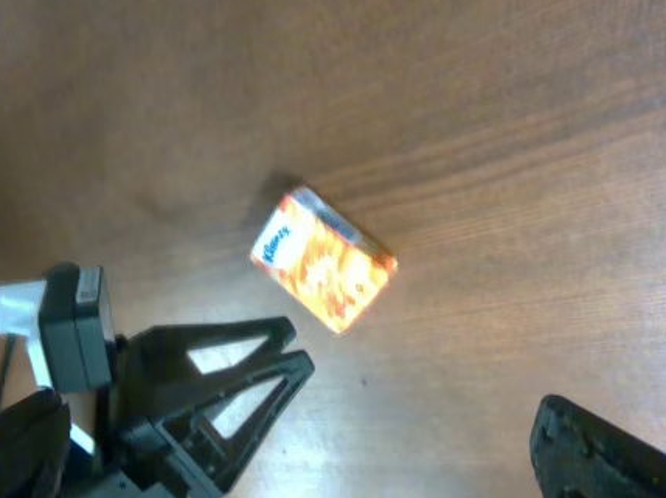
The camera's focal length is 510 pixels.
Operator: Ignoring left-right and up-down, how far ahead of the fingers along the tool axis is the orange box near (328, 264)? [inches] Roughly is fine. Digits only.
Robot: 7
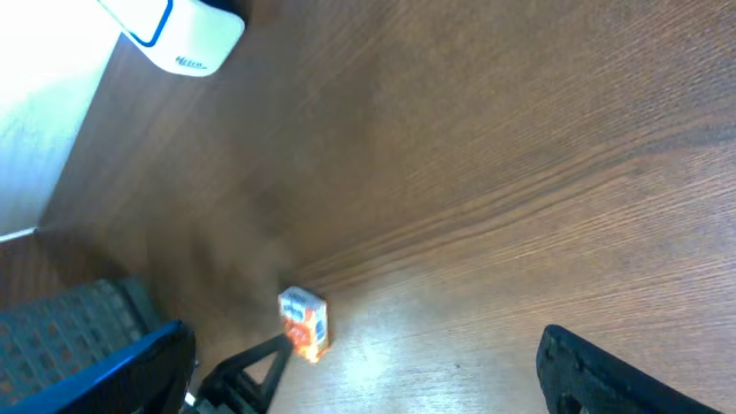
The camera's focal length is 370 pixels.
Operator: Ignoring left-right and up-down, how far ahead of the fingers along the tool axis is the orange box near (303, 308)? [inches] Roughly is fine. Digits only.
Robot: 10
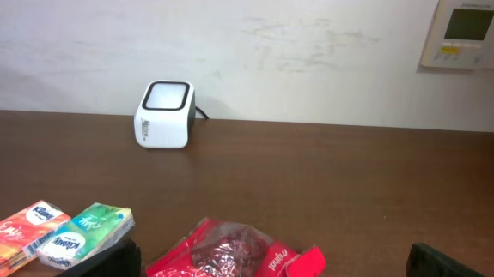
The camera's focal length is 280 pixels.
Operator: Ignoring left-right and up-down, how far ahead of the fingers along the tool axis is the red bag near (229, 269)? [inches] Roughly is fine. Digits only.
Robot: 4
